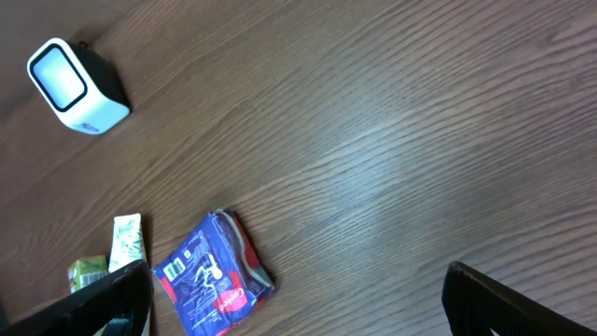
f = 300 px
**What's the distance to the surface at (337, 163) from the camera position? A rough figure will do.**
15 inches

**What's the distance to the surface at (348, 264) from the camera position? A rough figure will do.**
14 inches

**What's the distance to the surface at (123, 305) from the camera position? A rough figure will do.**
3 inches

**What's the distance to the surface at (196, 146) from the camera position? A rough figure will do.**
18 inches

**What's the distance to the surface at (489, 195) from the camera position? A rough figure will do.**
13 inches

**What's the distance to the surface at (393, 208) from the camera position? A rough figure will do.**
14 inches

